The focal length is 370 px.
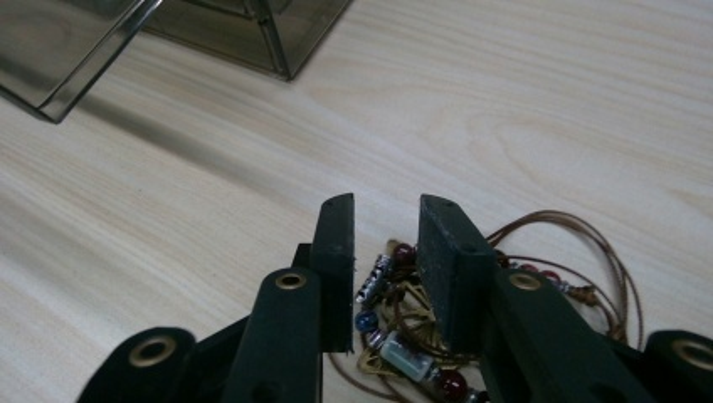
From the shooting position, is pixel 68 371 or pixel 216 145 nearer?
pixel 68 371

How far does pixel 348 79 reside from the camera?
6.91 inches

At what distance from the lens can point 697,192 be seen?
140 millimetres

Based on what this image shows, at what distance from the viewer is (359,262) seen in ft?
0.451

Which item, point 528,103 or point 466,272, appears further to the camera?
point 528,103

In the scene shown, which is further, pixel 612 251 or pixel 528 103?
pixel 528 103

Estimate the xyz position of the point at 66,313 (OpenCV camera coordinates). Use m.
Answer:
(-0.110, 0.043, 0.138)

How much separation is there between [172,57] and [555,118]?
0.623ft

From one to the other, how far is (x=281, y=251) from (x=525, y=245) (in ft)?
0.302

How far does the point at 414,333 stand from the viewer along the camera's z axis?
11.8 cm

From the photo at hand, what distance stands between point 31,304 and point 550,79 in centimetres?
23.7

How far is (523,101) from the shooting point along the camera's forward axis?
163 millimetres

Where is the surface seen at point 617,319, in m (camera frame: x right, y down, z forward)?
(0.089, 0.040, 0.123)

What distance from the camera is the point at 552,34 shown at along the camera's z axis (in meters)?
0.179

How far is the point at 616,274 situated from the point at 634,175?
4.4 centimetres

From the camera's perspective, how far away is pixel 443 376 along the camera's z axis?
11.1 centimetres

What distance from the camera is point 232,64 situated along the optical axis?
0.185 m

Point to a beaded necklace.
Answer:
(404, 356)
